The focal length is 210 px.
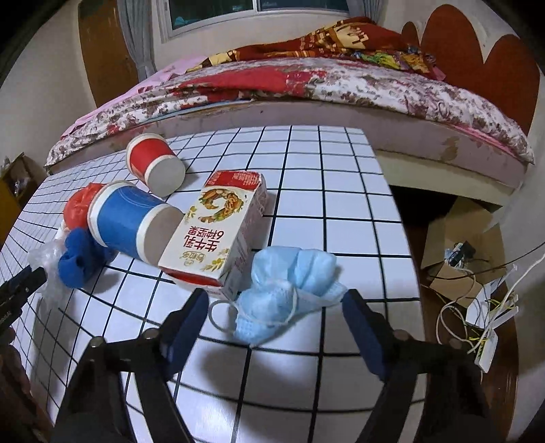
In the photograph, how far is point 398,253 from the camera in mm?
153

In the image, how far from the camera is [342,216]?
7.26 inches

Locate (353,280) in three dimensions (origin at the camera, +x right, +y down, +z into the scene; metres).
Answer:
(0.058, 0.034, 0.144)

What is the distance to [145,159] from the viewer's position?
0.202 meters

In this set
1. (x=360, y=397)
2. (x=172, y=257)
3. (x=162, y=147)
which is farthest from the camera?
(x=162, y=147)

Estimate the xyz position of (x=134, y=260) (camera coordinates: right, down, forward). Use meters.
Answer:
(-0.140, 0.026, 0.175)

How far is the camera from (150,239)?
135mm

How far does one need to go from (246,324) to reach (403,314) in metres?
0.109

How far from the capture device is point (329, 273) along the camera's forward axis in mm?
127

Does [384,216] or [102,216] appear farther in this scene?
[384,216]

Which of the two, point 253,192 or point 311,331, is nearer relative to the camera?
point 311,331

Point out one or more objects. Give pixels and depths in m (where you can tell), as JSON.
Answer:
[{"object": "crumpled light blue face mask", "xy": [286, 286], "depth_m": 0.113}, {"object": "milk carton", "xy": [218, 232], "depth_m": 0.142}, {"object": "cardboard box", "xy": [460, 245]}]

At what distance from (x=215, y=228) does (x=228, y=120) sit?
0.331 metres

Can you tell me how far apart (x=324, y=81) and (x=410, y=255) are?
353 mm

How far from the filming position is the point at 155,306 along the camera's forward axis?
14.4 cm

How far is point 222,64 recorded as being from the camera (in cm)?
75.6

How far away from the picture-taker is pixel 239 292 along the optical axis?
0.148 metres

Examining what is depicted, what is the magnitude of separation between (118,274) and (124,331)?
6.3 cm
